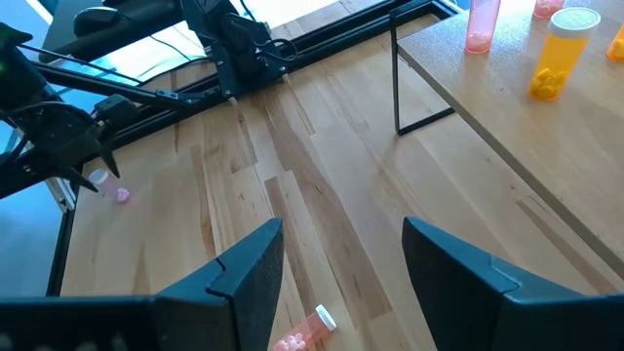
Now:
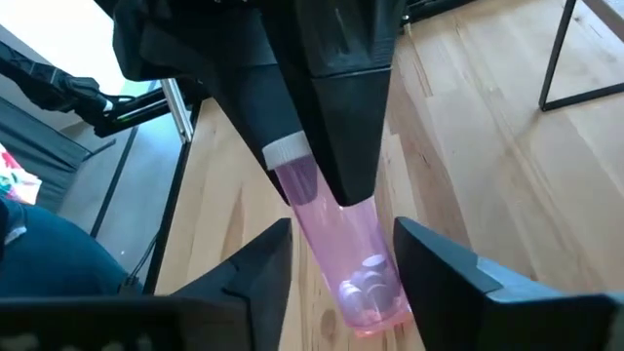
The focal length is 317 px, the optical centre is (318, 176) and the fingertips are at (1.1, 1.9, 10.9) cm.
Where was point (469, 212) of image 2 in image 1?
[359, 225]
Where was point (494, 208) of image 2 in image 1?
[378, 218]
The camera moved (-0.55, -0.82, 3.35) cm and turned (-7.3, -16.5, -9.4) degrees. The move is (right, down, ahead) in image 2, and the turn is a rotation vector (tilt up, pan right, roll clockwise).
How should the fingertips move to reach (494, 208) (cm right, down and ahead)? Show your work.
Match in image 1: (378, 218)
Lens distortion: small, but the shift is too small to rely on once the turn is undone
Depth ≈ 31.8 cm
Right of the camera = (x - centre x) × depth / focal length = (494 - 318) × 31.8 / 317 = 17.7 cm
Down from the camera = (y - centre y) × depth / focal length = (208 - 176) × 31.8 / 317 = 3.2 cm
From the fingertips = (right, down, depth) - fingertips = (17.7, 3.2, 31.8) - (1.1, 1.9, 10.9) = (16.6, 1.3, 20.9) cm
Would the fingertips close on that exact spot? no
